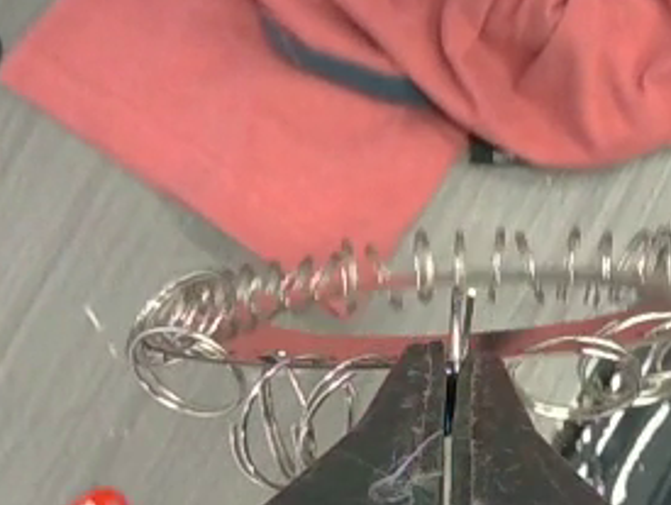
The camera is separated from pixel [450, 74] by 15.2 inches.
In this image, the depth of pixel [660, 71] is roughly 14.6 inches.
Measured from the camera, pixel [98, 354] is 17.1 inches away.
